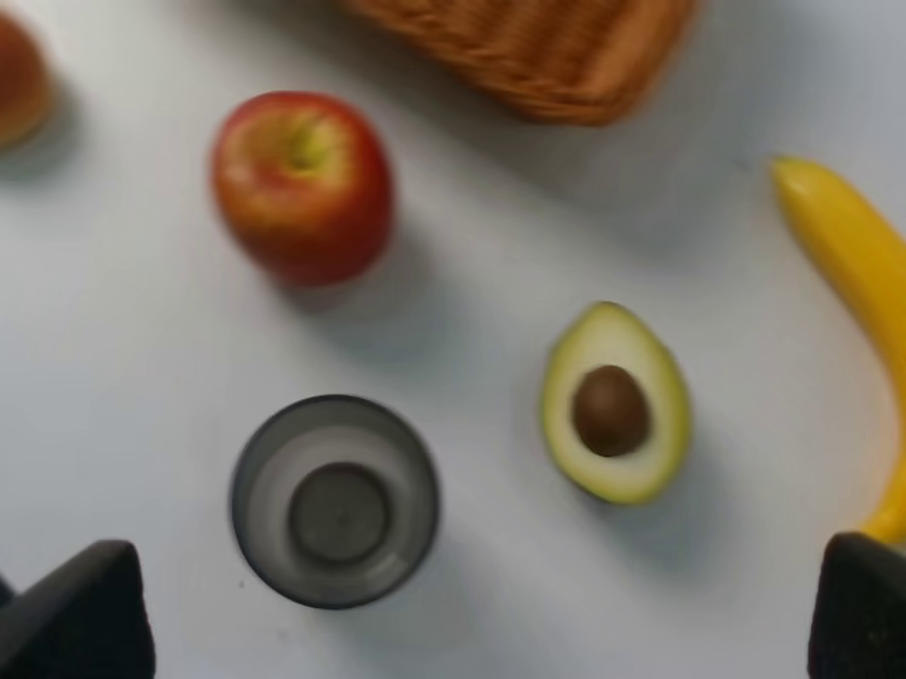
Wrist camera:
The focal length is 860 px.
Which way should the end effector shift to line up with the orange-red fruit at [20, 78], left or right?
For the orange-red fruit at [20, 78], it's left.
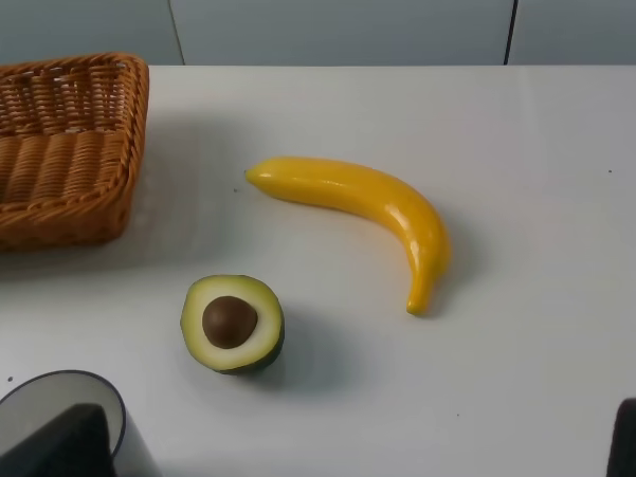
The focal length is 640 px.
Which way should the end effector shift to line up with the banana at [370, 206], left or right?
For the banana at [370, 206], it's right.
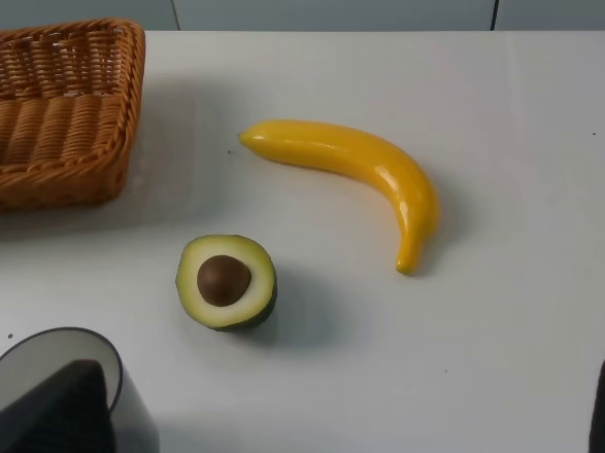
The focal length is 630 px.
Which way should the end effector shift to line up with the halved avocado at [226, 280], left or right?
For the halved avocado at [226, 280], it's left.
